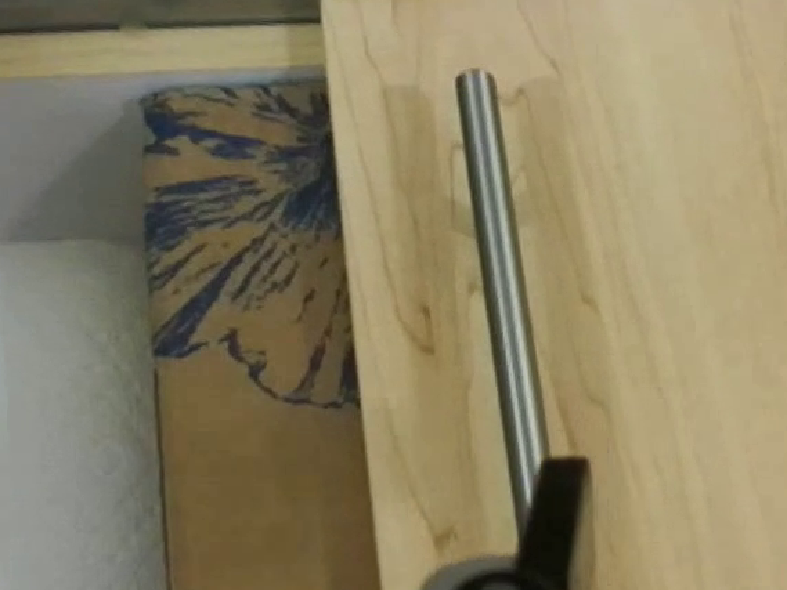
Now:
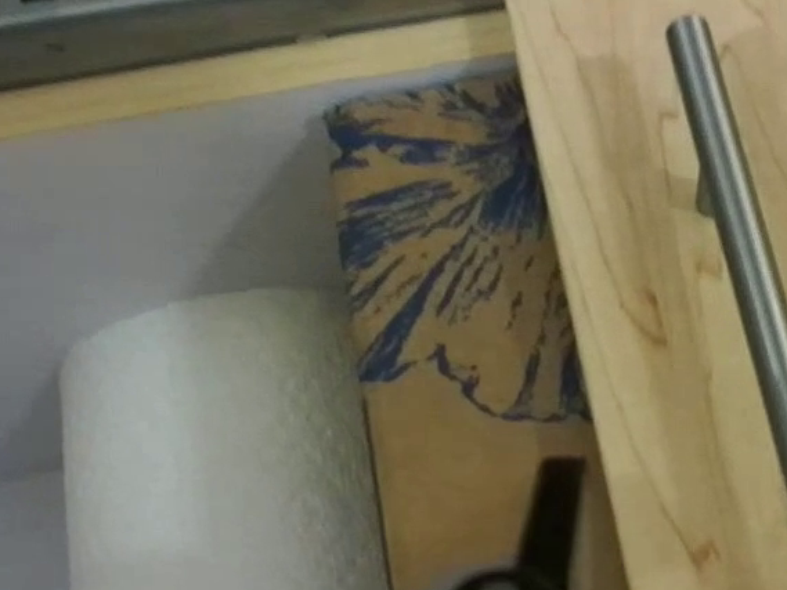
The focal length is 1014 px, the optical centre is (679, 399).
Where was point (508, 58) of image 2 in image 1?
[322, 73]
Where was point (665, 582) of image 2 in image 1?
[409, 559]
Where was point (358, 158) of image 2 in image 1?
[171, 146]
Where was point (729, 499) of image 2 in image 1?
[472, 494]
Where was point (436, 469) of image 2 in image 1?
[218, 444]
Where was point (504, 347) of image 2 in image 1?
[292, 337]
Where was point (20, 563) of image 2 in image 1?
out of view
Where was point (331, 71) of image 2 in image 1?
[151, 59]
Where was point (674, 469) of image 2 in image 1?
[427, 464]
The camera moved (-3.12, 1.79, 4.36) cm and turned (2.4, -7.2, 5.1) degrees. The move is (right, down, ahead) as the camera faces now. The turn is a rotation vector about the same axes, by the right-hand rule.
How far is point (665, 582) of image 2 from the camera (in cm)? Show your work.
Match in image 1: (409, 559)
Lens distortion: small
Corrected for the turn = (409, 559) rotated by (-2.4, 7.2, -5.1) degrees = (557, 616)
Disparity in x = 557 - 665 = -108 px
Pixels from centre = 557 - 679 = -122 px
Depth = (focal length × move right - pixels from centre × move ahead) / disparity = (1014 × (-3.12) - (-122) × 4.36) / (-108) = (-3163.68 - (-531.92)) / (-108) = -2631.76 / (-108) = 24.4 cm
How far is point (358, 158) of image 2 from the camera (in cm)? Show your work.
Match in image 1: (171, 146)
Lens distortion: small
Corrected for the turn = (171, 146) rotated by (-2.4, 7.2, -5.1) degrees = (308, 240)
Disparity in y = 240 - 158 = 82 px
Pixels from centre = 240 - 399 = -159 px
Depth = (focal length × move down - pixels from centre × move ahead) / disparity = (1014 × 1.79 - (-159) × 4.36) / 82 = (1815.06 - (-693.24)) / 82 = 2508.3 / 82 = 30.6 cm
